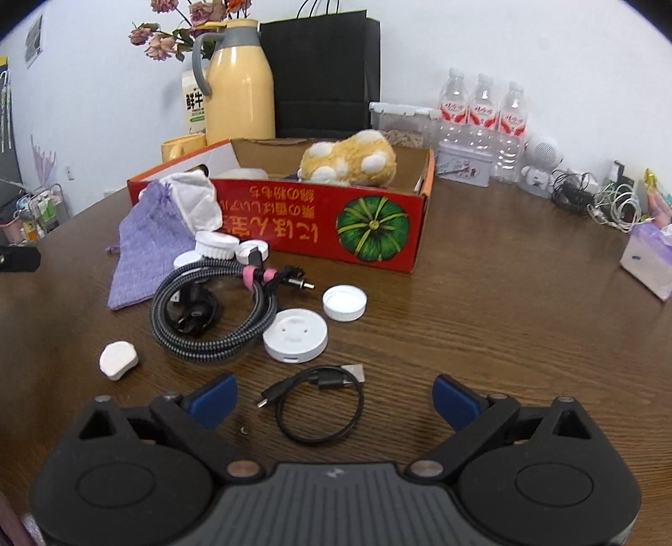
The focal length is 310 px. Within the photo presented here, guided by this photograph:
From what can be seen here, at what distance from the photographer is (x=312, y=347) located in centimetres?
18.2

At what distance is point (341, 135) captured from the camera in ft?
1.830

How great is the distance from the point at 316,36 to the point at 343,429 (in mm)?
659

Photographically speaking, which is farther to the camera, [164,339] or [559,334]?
[559,334]

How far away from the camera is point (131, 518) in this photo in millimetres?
35

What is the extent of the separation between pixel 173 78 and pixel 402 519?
3.593 ft

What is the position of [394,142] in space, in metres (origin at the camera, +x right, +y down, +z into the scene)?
(0.107, -0.296, 0.515)

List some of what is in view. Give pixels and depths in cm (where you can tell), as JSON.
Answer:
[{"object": "tin", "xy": [464, 166], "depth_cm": 49.3}, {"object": "red cardboard box", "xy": [319, 223], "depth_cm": 25.3}, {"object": "brown bench", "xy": [483, 303], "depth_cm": 23.3}, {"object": "braided cable coil", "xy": [210, 311]}, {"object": "white lid", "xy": [344, 303], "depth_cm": 21.4}, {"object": "short black USB cable", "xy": [321, 403]}]

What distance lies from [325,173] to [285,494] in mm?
289

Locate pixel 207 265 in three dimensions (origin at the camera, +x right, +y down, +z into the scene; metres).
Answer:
(-0.096, -0.028, 0.220)

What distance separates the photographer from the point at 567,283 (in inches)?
10.31

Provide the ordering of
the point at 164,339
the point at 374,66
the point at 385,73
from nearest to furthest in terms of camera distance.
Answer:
the point at 164,339, the point at 374,66, the point at 385,73

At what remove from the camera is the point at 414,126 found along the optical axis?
48.0cm

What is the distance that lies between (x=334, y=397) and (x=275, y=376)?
0.122 feet

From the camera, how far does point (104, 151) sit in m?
0.942

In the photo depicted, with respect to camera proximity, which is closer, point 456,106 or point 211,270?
point 211,270

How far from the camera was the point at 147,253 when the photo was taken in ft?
0.920

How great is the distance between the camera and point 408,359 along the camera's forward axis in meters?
0.188
